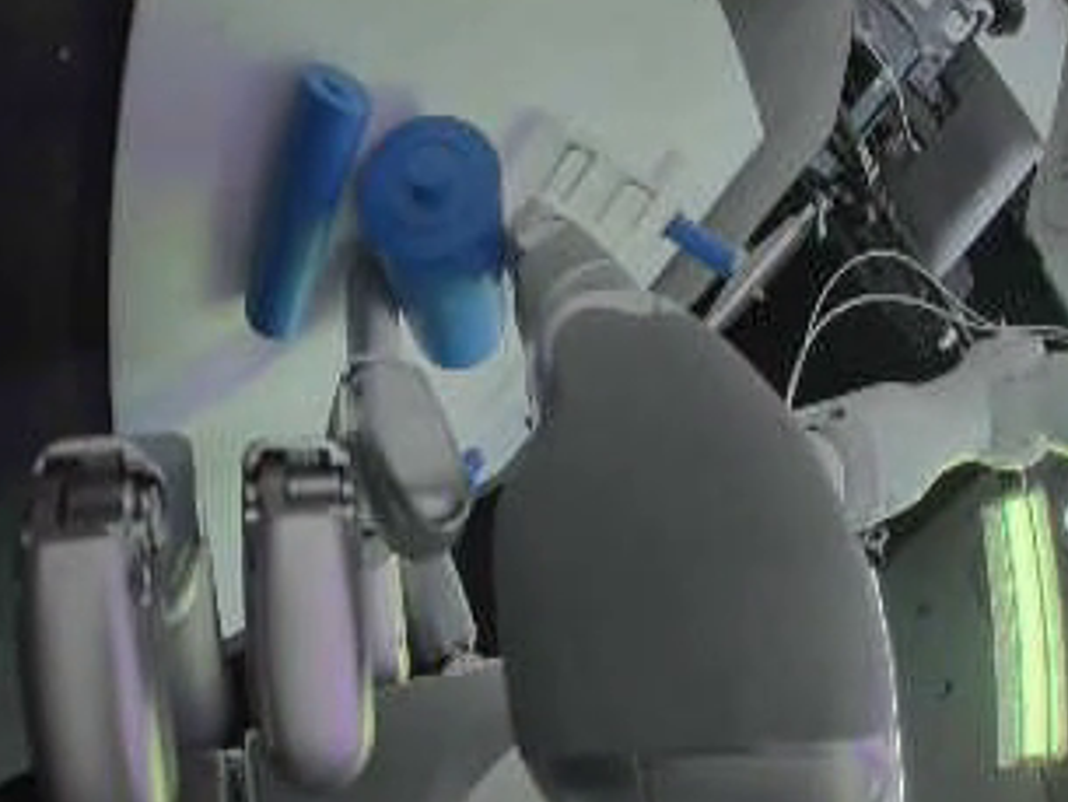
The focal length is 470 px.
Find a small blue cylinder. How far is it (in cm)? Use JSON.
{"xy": [330, 113], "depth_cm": 7.4}
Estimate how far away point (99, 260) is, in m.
0.08
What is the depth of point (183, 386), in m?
0.11
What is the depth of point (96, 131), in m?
0.06
